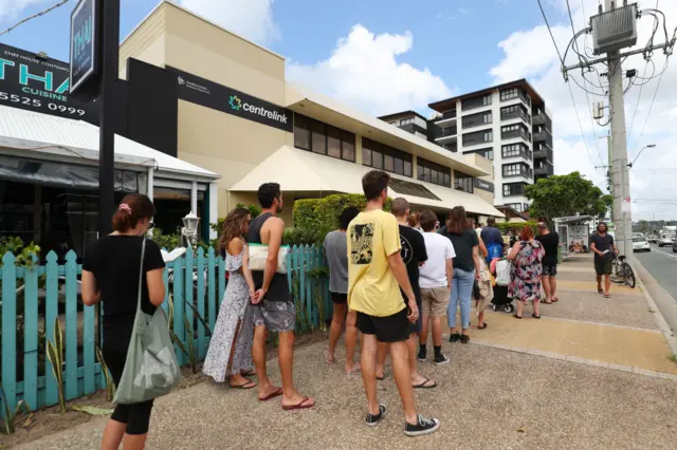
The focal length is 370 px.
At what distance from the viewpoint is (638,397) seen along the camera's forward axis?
3.22m

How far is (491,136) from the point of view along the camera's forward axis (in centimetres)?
5512

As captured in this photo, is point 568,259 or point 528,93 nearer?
point 568,259

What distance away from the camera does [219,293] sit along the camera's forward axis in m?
4.28

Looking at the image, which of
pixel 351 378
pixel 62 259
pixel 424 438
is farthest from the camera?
pixel 62 259

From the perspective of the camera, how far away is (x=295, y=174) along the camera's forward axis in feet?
42.6

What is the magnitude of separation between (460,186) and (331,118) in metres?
17.2

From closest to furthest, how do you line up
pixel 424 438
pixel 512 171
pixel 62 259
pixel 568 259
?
pixel 424 438, pixel 62 259, pixel 568 259, pixel 512 171

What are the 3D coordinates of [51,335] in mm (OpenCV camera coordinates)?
(-2360, 908, 3008)

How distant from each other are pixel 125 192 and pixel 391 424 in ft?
23.6

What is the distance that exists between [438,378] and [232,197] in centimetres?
1042

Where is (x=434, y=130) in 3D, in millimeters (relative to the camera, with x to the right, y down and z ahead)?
(9098, -8998, 34781)

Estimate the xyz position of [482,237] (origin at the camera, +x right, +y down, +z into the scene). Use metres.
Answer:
(2.97, 0.25, 7.53)

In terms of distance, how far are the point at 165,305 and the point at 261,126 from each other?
10.9 m

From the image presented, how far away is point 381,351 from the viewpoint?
3.63 m

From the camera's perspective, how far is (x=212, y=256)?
4.17 meters

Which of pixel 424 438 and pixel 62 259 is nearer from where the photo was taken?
pixel 424 438

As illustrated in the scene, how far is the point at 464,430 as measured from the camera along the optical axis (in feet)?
8.84

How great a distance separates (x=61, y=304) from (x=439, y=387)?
3.82m

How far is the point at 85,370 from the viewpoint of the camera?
3.23 metres

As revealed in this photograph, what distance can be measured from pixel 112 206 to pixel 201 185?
6804 millimetres

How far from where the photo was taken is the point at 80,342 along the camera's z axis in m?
4.07

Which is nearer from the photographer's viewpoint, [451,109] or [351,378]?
[351,378]
